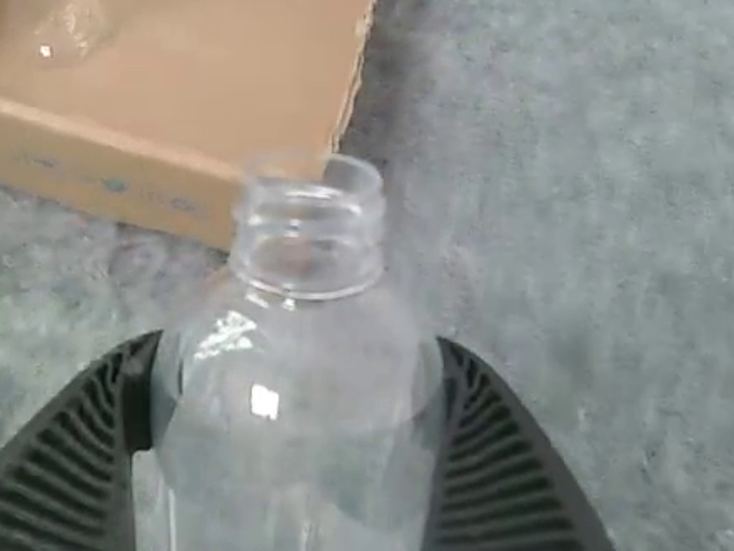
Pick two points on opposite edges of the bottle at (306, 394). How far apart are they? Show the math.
True size ≈ 4.7 cm
Opposite edges: (152, 394), (442, 394)
Size in pixels = 442 − 152 = 290 px
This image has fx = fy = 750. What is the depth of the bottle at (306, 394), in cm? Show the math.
Depth = focal length × true size / size in pixels = 750 × 4.7 / 290 = 12.2 cm
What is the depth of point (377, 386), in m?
0.120
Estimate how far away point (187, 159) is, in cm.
22.3
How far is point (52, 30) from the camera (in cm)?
31.4
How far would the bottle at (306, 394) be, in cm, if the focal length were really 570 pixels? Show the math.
Depth = focal length × true size / size in pixels = 570 × 4.7 / 290 = 9.2 cm
